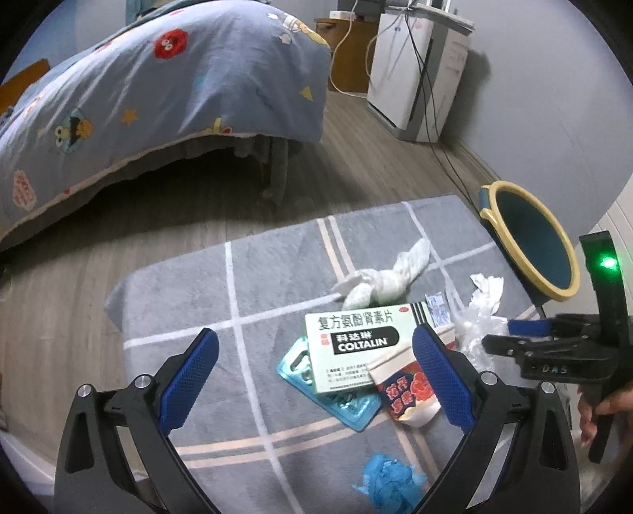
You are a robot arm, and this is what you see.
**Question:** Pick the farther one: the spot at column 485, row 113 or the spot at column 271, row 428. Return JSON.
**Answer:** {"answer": "spot at column 485, row 113"}

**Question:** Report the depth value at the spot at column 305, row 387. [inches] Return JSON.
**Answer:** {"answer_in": 8}

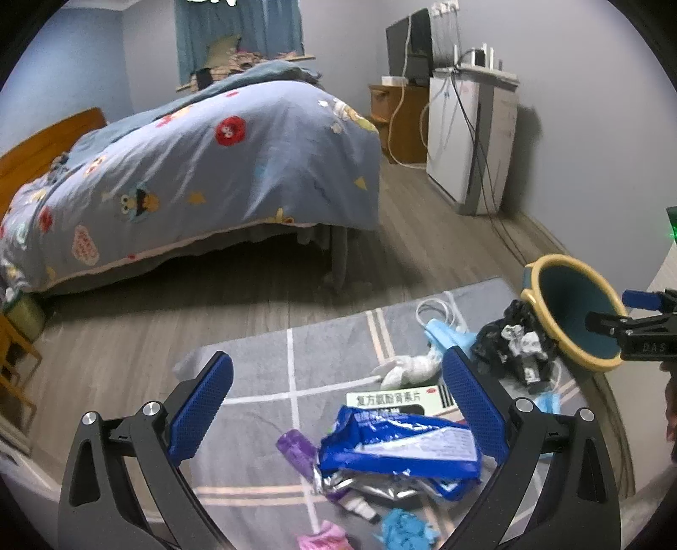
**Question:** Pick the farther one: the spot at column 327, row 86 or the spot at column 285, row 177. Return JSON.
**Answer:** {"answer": "spot at column 327, row 86"}

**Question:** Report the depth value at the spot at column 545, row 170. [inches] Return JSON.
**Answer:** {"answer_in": 27}

